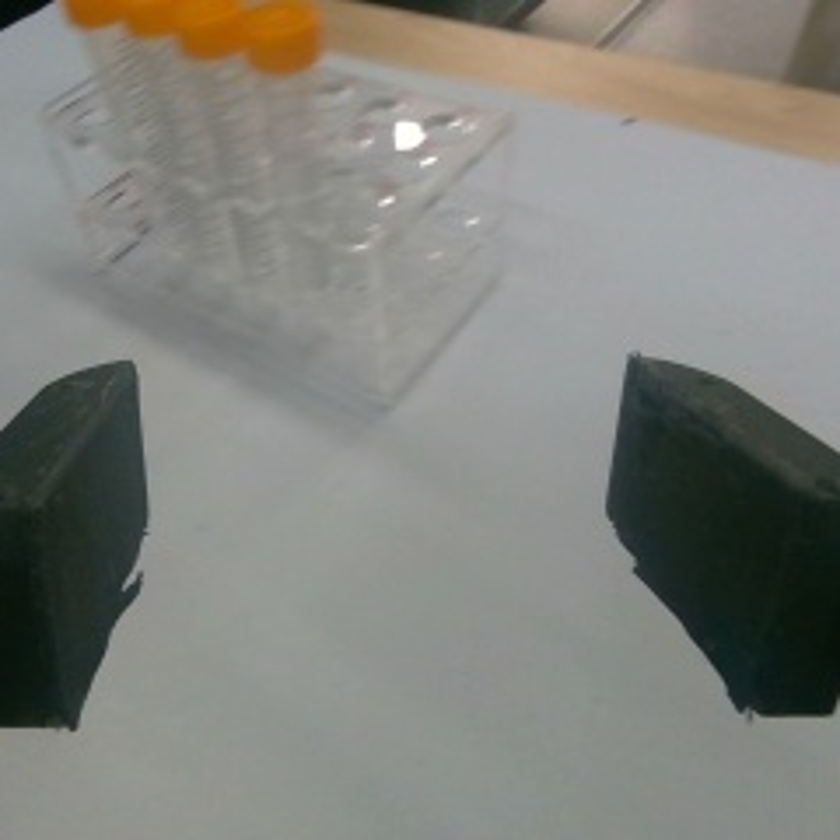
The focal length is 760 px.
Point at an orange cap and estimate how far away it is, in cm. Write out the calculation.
Pixel: (285, 50)
Opposite edges: (246, 38), (320, 38)
Size in the image = 320 - 246 = 74 px
Actual size ≈ 1.9 cm
Distance from the camera = focal length · actual size / size in the image = 760 · 1.9 / 74 = 19.5 cm
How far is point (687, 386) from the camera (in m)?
0.092
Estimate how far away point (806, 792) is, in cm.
18.0
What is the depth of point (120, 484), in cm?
9.3
